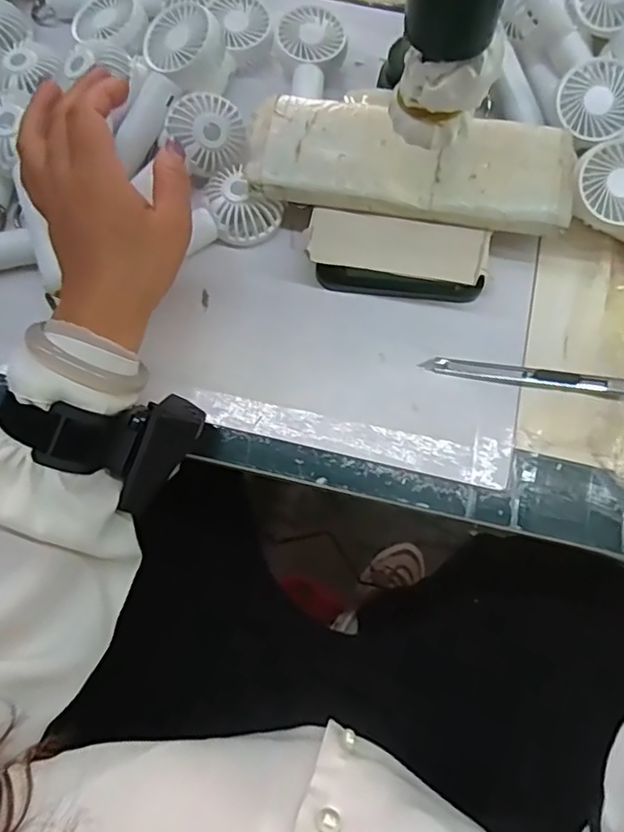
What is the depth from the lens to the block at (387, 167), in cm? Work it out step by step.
Edges: (249, 136), (574, 180)
Actual span parallel to the image plane ≈ 22.3 cm
Span in the image = √((574 − 249)² + (180 − 136)²) = 328 px
Focal length ≈ 590 px
Depth = focal length × actual span / span in the image = 590 × 22.3 / 328 = 40.1 cm
